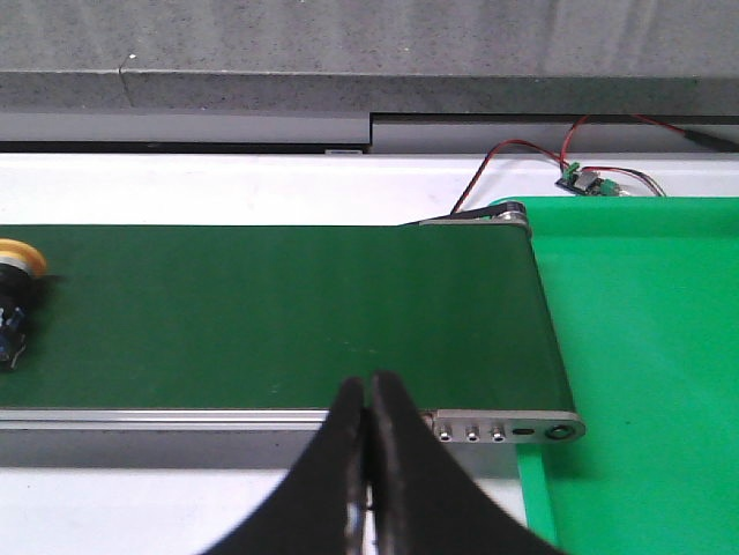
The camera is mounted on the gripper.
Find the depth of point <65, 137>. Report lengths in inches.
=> 22.9
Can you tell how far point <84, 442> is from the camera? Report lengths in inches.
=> 12.8
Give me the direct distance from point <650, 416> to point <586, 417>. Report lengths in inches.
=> 1.6
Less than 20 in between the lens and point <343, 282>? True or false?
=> true
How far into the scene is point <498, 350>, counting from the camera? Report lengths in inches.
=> 13.1
